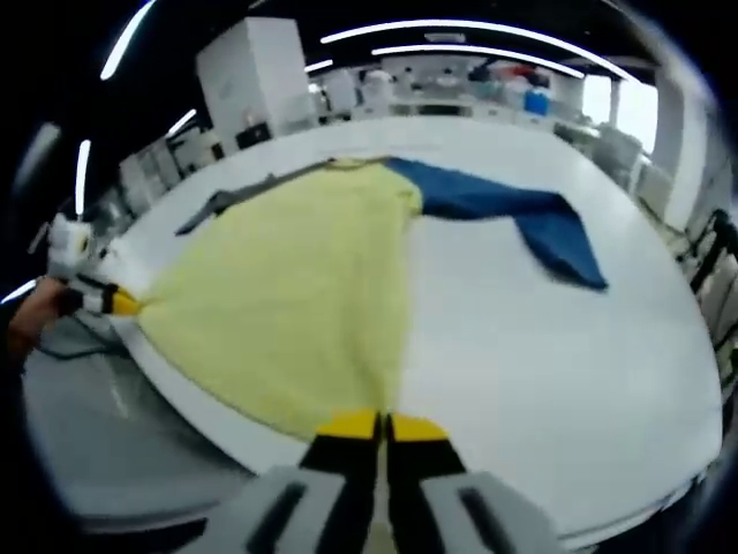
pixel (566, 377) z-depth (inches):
4.4
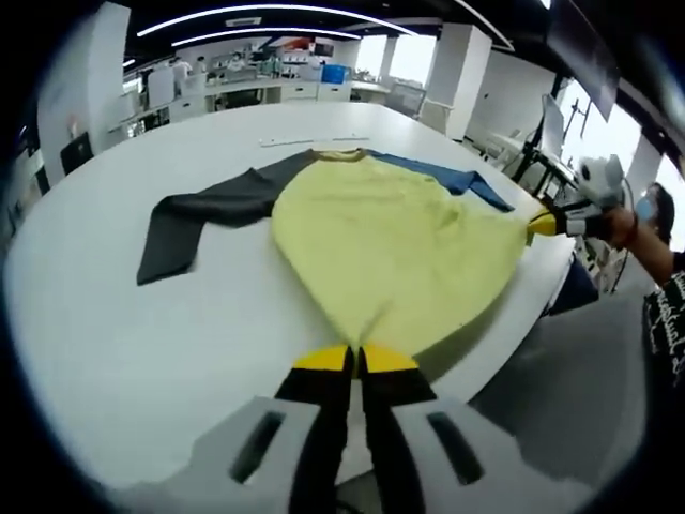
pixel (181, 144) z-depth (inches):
18.4
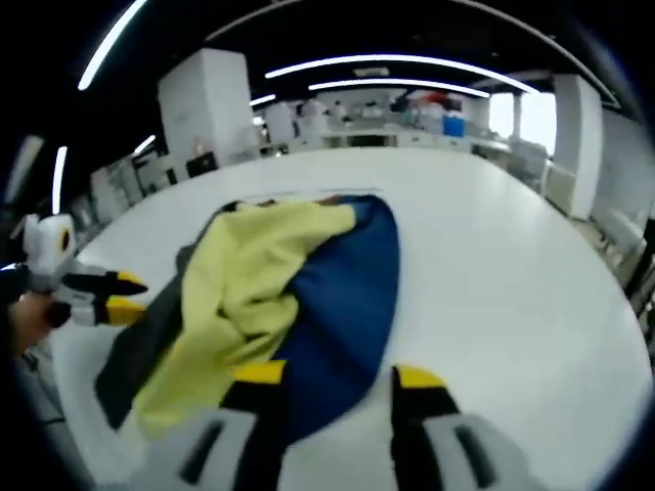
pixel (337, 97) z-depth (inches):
199.1
